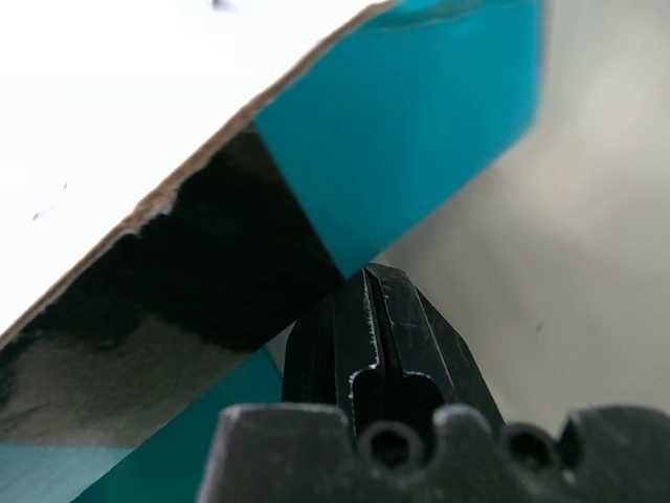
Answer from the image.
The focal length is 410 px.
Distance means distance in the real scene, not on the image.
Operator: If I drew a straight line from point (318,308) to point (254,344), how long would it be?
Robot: around 1.2 cm
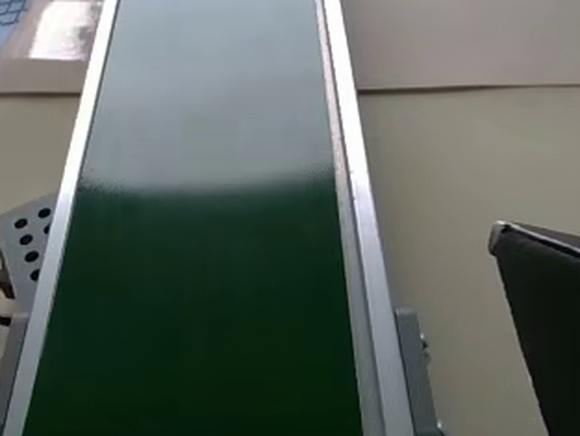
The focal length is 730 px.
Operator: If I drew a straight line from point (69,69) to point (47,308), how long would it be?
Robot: around 22.9 cm
